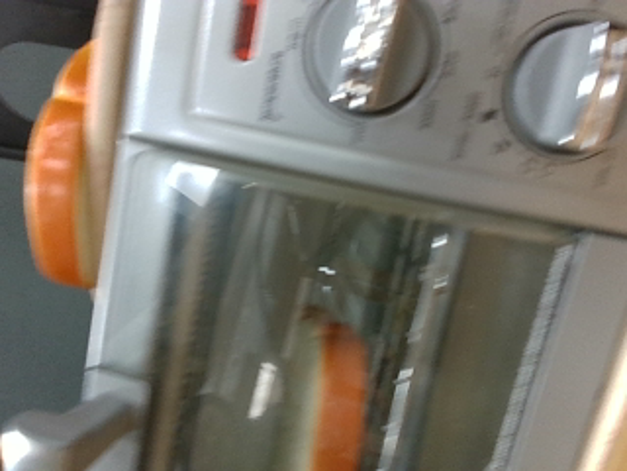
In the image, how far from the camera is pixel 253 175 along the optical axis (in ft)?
0.640

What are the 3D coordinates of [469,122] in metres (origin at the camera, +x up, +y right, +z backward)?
(0.034, 0.044, -0.182)

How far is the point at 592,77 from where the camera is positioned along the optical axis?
16.4cm

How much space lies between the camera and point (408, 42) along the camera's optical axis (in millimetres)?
170

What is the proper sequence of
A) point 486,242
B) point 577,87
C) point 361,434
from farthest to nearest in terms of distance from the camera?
point 361,434 > point 486,242 > point 577,87

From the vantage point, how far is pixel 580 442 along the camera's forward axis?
208mm

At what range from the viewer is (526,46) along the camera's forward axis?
0.579ft

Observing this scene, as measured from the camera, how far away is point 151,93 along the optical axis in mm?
191

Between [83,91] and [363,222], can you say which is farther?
[83,91]

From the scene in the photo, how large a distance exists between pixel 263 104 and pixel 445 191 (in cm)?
6.3

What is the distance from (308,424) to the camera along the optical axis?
0.791ft

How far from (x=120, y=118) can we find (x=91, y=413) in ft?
0.372

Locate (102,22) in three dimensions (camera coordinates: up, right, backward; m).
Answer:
(0.082, -0.085, -0.233)

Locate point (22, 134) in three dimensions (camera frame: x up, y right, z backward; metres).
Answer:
(0.064, -0.192, -0.385)

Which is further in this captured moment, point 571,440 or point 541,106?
point 571,440

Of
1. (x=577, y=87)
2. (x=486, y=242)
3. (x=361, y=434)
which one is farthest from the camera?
(x=361, y=434)

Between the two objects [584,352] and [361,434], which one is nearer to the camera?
[584,352]

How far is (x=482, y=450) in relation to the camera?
0.222 metres

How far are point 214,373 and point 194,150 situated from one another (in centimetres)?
8.6

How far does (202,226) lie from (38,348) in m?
0.465

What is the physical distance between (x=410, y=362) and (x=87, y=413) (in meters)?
0.111

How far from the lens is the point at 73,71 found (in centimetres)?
26.2

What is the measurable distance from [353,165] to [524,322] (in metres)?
0.081
